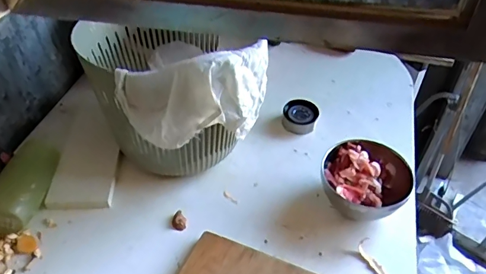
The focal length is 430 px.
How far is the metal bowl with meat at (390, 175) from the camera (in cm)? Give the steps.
Endpoints: (321, 179), (414, 179)
Real size ≈ 14.7 cm
Apparent size = 414 - 321 = 93 px
Distance = focal length · real size / apparent size = 430 · 14.7 / 93 = 68.0 cm
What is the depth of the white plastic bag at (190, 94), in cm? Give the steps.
Endpoints: (114, 93), (267, 79)
Real size ≈ 21.4 cm
Apparent size = √((267 - 114)² + (93 - 79)²) = 154 px
Distance = focal length · real size / apparent size = 430 · 21.4 / 154 = 59.8 cm
